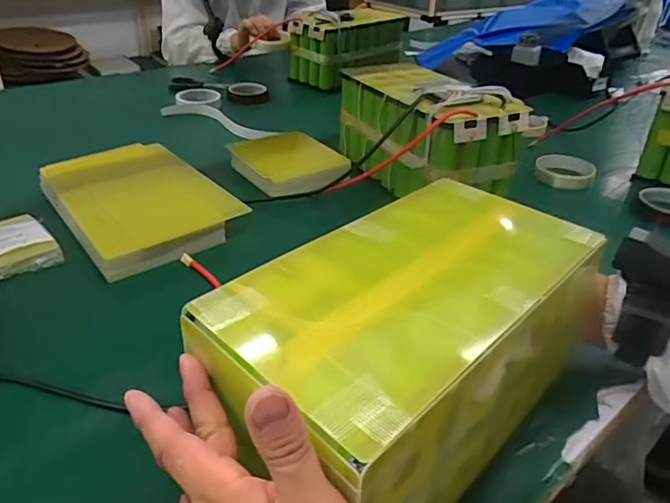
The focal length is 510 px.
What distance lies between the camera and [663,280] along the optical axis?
407mm

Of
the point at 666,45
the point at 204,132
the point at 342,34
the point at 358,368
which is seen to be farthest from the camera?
the point at 666,45

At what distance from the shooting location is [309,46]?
1.05 meters

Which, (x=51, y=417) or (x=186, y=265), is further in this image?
(x=186, y=265)

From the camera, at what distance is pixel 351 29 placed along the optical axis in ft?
3.46

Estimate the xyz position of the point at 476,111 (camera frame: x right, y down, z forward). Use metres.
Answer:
(0.172, -0.171, 0.617)

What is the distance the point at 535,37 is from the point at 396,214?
88.2cm

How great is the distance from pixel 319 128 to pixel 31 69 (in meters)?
1.97

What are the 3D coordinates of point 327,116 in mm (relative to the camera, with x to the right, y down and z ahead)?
(-15, -275, 1022)

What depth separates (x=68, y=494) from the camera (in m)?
0.36

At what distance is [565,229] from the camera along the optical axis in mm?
396

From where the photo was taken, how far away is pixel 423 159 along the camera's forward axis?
0.65 metres

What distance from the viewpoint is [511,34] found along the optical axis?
117.6 centimetres

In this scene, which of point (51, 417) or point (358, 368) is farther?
point (51, 417)

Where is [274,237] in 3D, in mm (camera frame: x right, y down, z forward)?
(-79, -19, 661)

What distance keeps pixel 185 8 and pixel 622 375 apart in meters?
1.28

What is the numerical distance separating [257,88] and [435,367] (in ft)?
2.94

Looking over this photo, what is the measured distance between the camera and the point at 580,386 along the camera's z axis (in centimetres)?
45.6

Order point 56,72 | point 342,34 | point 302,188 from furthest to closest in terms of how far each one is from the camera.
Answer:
point 56,72, point 342,34, point 302,188

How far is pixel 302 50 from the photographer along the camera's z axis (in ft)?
3.51

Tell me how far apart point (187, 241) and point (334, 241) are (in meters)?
0.28

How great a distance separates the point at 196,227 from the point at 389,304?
349mm

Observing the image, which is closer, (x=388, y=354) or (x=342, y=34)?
(x=388, y=354)
